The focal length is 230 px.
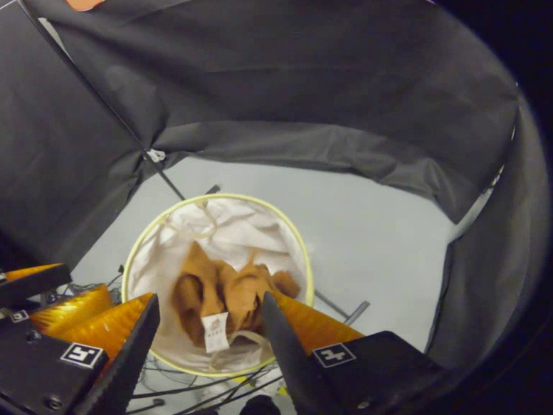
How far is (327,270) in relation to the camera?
69.8 centimetres

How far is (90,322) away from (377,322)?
0.721 metres

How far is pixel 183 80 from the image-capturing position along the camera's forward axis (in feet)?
2.186

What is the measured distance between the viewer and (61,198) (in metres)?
0.732

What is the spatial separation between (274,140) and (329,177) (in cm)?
27.9

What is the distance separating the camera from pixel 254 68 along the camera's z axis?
2.027 feet

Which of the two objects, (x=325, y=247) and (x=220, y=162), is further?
(x=220, y=162)

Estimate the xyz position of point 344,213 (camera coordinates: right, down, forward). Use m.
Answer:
(0.250, 0.025, 0.803)

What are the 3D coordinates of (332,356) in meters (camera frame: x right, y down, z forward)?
(0.030, 0.070, 0.077)

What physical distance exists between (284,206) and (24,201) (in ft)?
3.848

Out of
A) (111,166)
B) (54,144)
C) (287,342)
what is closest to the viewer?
(287,342)

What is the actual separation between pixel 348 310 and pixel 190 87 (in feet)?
3.303

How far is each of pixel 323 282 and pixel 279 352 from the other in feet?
2.001

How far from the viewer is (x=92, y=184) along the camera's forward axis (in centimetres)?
81.9

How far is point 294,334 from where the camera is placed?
10.3 cm

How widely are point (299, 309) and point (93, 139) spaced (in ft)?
3.200

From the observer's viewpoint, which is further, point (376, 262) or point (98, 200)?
point (98, 200)

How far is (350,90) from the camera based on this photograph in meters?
0.661

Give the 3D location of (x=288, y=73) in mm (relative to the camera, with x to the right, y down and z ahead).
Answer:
(74, -486, 629)

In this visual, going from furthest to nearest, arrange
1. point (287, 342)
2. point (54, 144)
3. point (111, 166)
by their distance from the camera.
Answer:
point (111, 166)
point (54, 144)
point (287, 342)

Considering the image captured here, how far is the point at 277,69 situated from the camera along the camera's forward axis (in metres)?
0.616

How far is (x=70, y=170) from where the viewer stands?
2.277ft

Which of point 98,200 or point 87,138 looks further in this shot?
point 98,200
